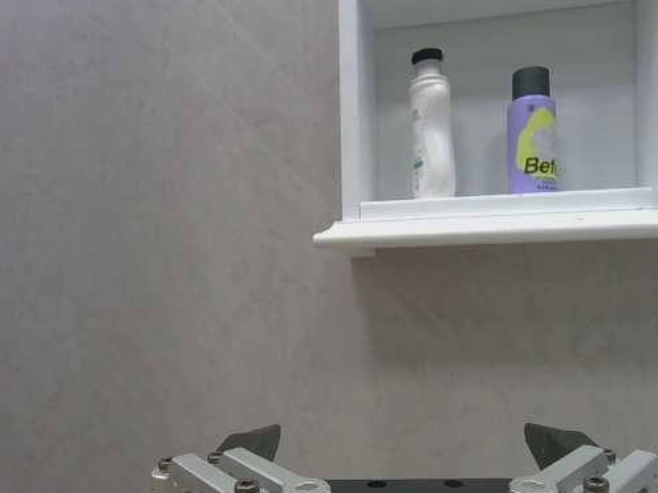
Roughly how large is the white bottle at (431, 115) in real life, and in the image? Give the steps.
True size ≈ 14.1 cm
Opposite edges: (430, 49), (434, 196)
Size in the image = √((434 - 430)² + (196 - 49)²) = 147 px
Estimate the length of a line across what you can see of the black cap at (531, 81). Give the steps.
True size ≈ 3.2 cm
Opposite edges: (512, 83), (548, 80)
Size in the image = √((548 - 512)² + (83 - 80)²) = 36 px
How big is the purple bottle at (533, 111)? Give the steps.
True size ≈ 11.4 cm
Opposite edges: (533, 66), (533, 191)
Size in the image = 191 - 66 = 125 px
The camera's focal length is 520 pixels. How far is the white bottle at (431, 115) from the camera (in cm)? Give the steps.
Distance = focal length · true size / size in the image = 520 · 14.1 / 147 = 49.9 cm
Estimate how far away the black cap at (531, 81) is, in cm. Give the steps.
Distance = focal length · true size / size in the image = 520 · 3.2 / 36 = 46.2 cm
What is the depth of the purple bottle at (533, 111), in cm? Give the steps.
Distance = focal length · true size / size in the image = 520 · 11.4 / 125 = 47.4 cm
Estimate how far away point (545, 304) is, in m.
0.541
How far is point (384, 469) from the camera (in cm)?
58.5
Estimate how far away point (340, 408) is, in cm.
59.2
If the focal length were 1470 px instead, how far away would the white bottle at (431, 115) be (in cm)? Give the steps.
Distance = focal length · true size / size in the image = 1470 · 14.1 / 147 = 141.0 cm
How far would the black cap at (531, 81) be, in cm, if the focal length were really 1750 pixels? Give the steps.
Distance = focal length · true size / size in the image = 1750 · 3.2 / 36 = 155.6 cm
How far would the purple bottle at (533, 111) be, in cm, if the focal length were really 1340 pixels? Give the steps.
Distance = focal length · true size / size in the image = 1340 · 11.4 / 125 = 122.2 cm
